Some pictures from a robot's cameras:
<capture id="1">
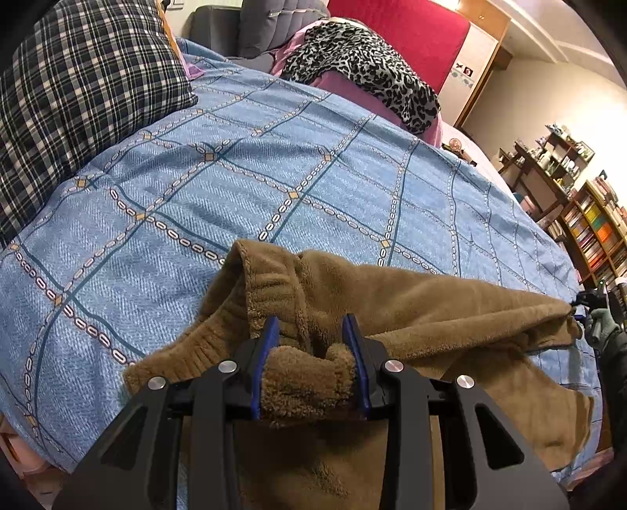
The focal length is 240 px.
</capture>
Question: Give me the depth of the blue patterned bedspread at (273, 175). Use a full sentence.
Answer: Measured from the camera, the blue patterned bedspread at (273, 175) is 30.9 centimetres away.

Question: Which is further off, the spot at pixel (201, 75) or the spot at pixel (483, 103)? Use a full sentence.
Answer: Of the spot at pixel (201, 75) and the spot at pixel (483, 103), the one farther from the camera is the spot at pixel (483, 103).

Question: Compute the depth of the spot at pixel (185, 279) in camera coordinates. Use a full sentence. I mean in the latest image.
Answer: Along the camera's viewing axis, the spot at pixel (185, 279) is 19.4 centimetres out.

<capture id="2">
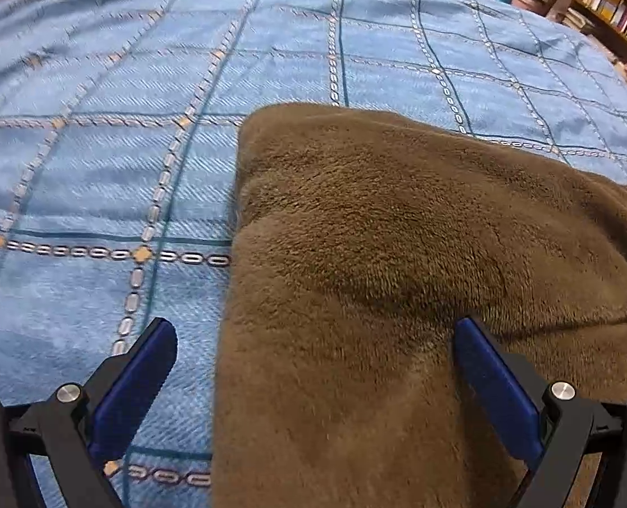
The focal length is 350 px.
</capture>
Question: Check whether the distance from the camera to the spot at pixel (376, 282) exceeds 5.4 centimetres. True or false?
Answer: True

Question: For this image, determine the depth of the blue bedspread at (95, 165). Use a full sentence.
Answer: From the viewpoint of this photo, the blue bedspread at (95, 165) is 22.8 centimetres away.

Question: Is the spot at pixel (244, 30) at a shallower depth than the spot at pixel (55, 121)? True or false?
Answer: False

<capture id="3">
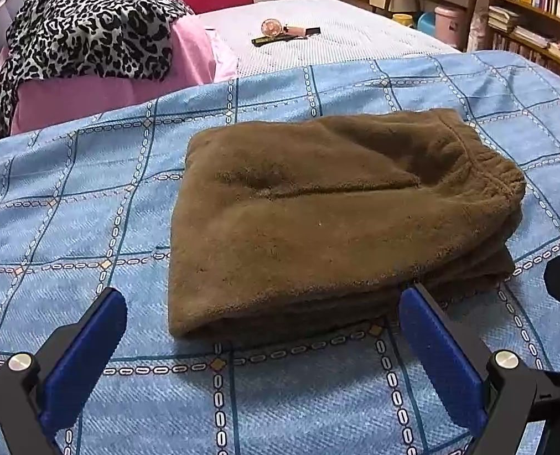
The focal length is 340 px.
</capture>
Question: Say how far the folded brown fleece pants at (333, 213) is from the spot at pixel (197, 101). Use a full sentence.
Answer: The real-world distance between the folded brown fleece pants at (333, 213) and the spot at pixel (197, 101) is approximately 35.8 centimetres.

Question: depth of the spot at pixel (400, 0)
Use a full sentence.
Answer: The camera is separated from the spot at pixel (400, 0) by 270.4 centimetres.

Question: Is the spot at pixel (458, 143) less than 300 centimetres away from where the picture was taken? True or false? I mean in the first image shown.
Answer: True

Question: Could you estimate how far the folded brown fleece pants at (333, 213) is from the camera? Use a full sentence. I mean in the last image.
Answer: Relative to the camera, the folded brown fleece pants at (333, 213) sits at a depth of 26.4 centimetres.

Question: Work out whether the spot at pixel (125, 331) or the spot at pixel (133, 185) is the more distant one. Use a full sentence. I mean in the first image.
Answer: Checking the spot at pixel (125, 331) against the spot at pixel (133, 185), the farther from the camera turns out to be the spot at pixel (133, 185).

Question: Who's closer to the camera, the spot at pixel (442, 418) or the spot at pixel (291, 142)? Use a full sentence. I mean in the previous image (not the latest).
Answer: Comparing the spot at pixel (442, 418) with the spot at pixel (291, 142), the nearer to the camera is the spot at pixel (442, 418).

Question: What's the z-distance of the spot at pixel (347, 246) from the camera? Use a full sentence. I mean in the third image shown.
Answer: Seen from the camera, the spot at pixel (347, 246) lies at a depth of 24.2 centimetres.

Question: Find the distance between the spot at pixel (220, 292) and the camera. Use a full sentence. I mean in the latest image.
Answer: The depth of the spot at pixel (220, 292) is 23.1 centimetres.

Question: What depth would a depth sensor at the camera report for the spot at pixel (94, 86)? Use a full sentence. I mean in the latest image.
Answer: From where the picture was taken, the spot at pixel (94, 86) is about 77.2 centimetres away.

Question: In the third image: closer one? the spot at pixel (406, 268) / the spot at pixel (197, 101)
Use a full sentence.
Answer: Depth-wise, of the spot at pixel (406, 268) and the spot at pixel (197, 101), the nearer is the spot at pixel (406, 268).

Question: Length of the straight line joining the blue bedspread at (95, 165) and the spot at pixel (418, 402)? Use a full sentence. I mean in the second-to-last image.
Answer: The direct distance between the blue bedspread at (95, 165) and the spot at pixel (418, 402) works out to 26.8 centimetres.

